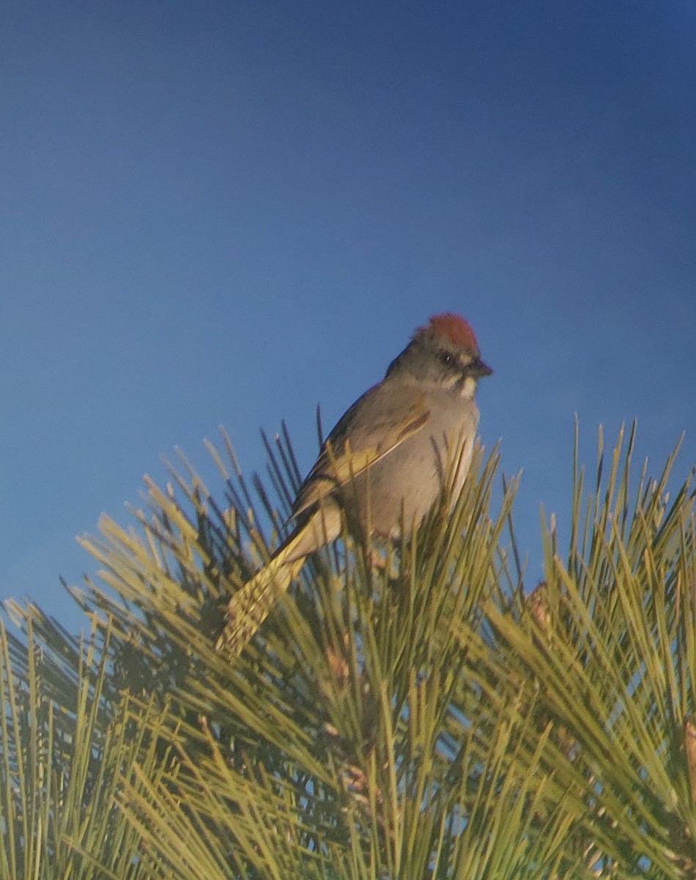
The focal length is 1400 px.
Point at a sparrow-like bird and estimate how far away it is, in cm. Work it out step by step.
Position in the image: (379, 461)
Opposite edges: (218, 648), (477, 345)
Span in pixels = √((477 - 218)² + (648 - 345)²) = 399 px
Physical span ≈ 15.5 cm
Distance = focal length · physical span / span in pixels = 1400 · 15.5 / 399 = 54.4 cm
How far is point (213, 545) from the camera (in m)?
0.442
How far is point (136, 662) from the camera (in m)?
0.429
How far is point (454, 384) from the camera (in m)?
0.627
